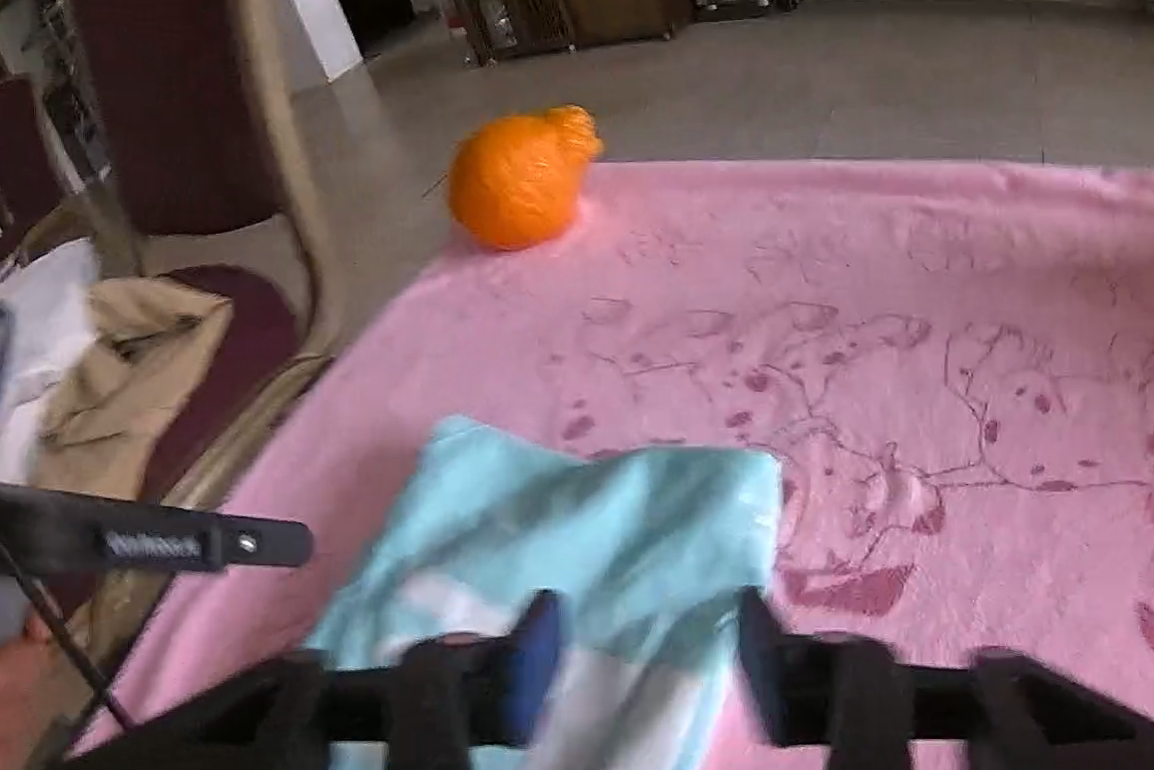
distance from camera to the light-blue garment at x=647, y=543? Reply in plain English. Answer: It's roughly 0.306 m from the lens.
Which one is more in the foreground, the large orange fruit at x=519, y=170 or the pink blanket at x=1018, y=408? Reply in plain English. Answer: Closer: the pink blanket
how wide would u say the large orange fruit at x=519, y=170 is
Reply in plain English. Answer: Looks like 0.095 m.
Work out how far the beige garment at x=159, y=332 is from the camera's viewpoint. Reply in plain English. Answer: Approximately 0.453 m.
